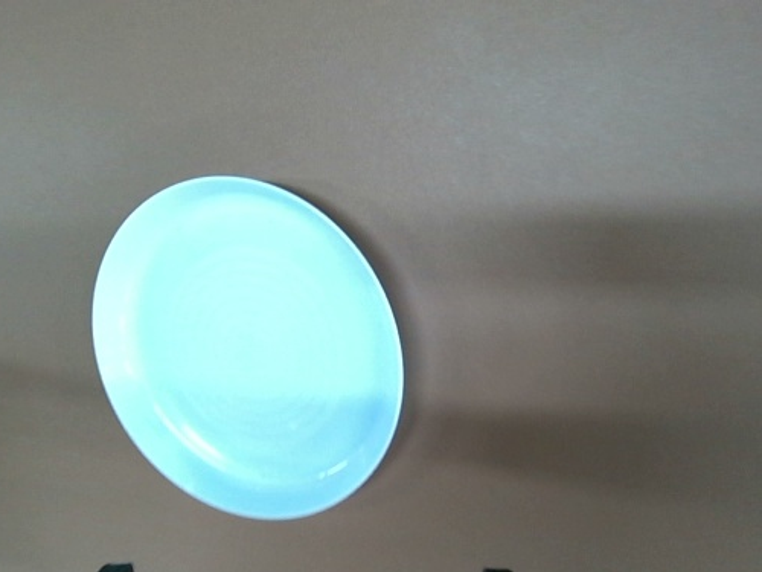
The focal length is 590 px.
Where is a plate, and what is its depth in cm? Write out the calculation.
Location: (249, 354)
Opposite edges: (168, 188), (327, 507)
Span in pixels = √((327 − 168)² + (507 − 188)²) = 356 px
Real span ≈ 18.7 cm
Distance from the camera = focal length × real span ÷ span in pixels = 590 × 18.7 ÷ 356 = 31.0 cm
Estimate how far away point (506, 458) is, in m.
0.29
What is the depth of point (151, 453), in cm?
35.5
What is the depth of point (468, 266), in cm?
27.0
